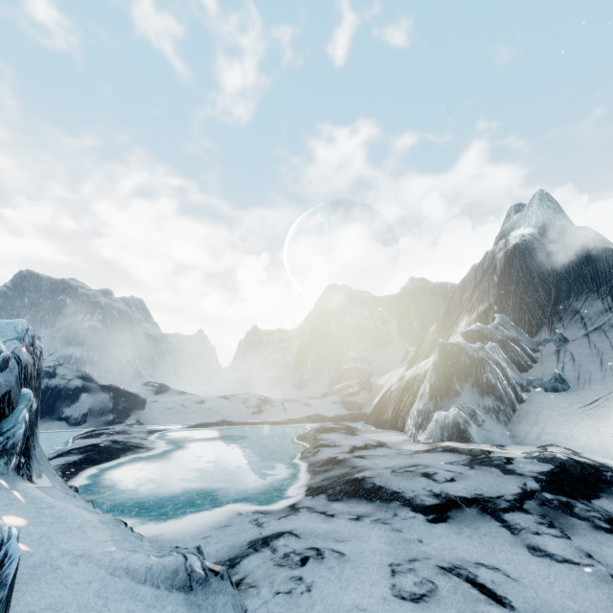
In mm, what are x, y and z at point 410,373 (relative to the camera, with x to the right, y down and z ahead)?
(10829, 6936, 31938)

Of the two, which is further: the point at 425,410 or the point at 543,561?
the point at 425,410

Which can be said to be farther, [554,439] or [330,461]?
[554,439]

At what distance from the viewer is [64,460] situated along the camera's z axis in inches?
605

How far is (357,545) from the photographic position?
7.05m

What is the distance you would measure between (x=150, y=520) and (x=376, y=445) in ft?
44.5

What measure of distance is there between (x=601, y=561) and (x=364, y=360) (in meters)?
55.6

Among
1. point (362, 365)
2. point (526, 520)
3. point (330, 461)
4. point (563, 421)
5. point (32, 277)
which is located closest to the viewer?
point (526, 520)

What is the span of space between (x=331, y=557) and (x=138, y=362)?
8517 centimetres

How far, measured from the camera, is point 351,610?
4.94 metres

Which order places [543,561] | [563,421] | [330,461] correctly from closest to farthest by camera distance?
1. [543,561]
2. [330,461]
3. [563,421]

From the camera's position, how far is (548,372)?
26406 millimetres

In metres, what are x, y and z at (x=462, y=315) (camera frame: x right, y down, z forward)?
(20.52, 1.20, 40.41)

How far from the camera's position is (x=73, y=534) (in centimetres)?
565

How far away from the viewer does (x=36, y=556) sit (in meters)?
4.69

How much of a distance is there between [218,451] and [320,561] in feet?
51.9

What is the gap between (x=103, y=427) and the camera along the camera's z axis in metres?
27.0

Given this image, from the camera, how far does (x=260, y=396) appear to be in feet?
136

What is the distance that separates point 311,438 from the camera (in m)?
22.0

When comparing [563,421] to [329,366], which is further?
[329,366]

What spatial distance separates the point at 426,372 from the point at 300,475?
1713 centimetres

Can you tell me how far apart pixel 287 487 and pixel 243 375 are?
68.7 m

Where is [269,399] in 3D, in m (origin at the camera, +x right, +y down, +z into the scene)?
(-4.96, 12.57, 41.25)
